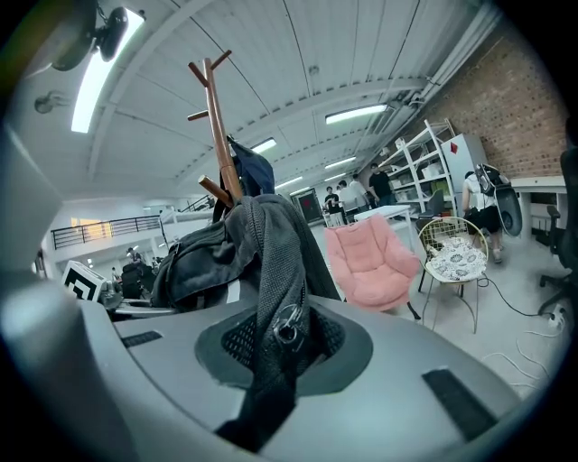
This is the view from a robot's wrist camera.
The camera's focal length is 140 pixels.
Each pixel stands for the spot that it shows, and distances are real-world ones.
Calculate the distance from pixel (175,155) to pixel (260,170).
3.06 m.

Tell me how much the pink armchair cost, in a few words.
Can't tell from the photo.

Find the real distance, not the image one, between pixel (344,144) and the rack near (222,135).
4.93 m.

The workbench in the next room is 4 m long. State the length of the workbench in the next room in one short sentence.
The workbench in the next room is 4 m long.

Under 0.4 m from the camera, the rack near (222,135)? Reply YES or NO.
YES.

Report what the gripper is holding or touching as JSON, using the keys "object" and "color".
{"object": "fabric garment or strap", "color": "dark grey"}

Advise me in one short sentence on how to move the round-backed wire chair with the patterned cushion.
Lift it by its frame and keep its legs clear of the cables on the floor.

